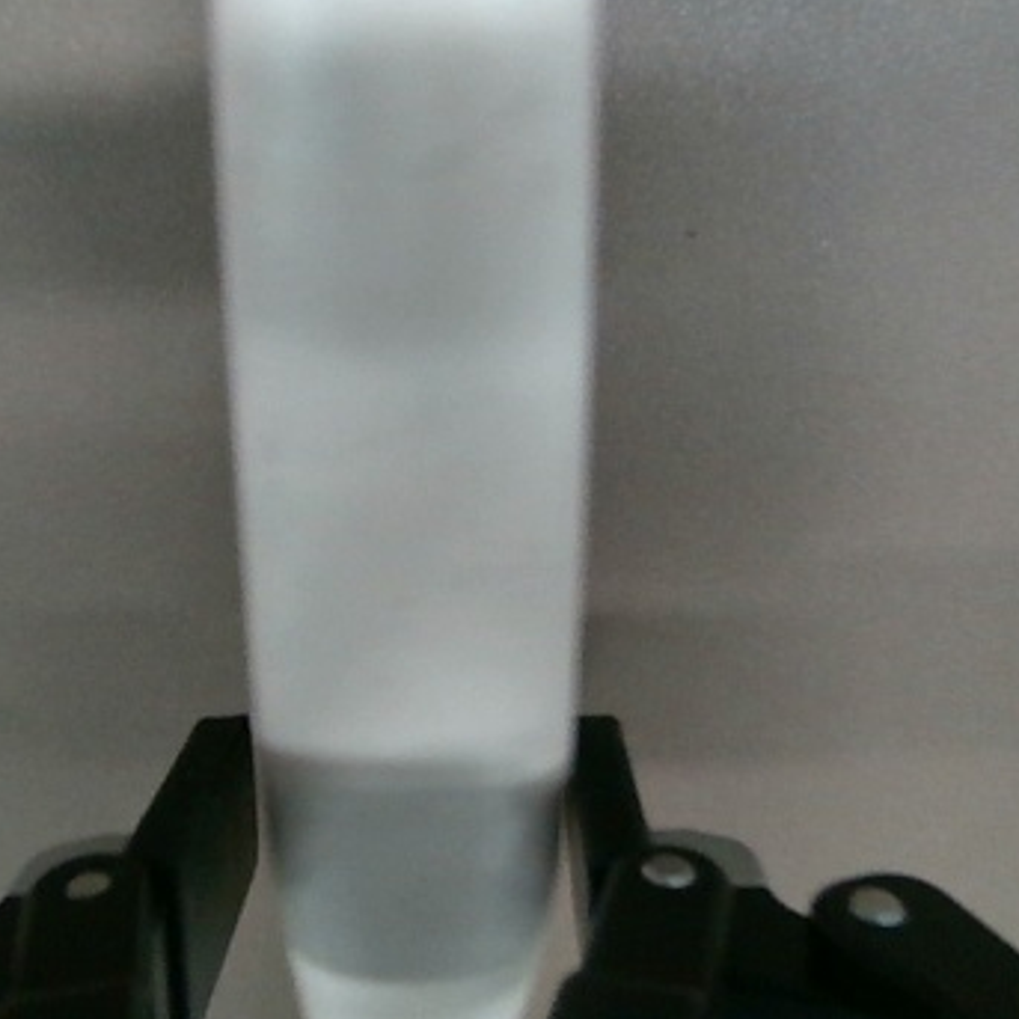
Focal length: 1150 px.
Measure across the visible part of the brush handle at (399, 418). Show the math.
True span ~ 3.8 cm
Edges: (233, 418), (586, 418)
Apparent span = 586 - 233 = 353 px
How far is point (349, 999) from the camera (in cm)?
14.0
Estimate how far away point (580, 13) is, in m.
0.12
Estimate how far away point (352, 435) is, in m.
0.12
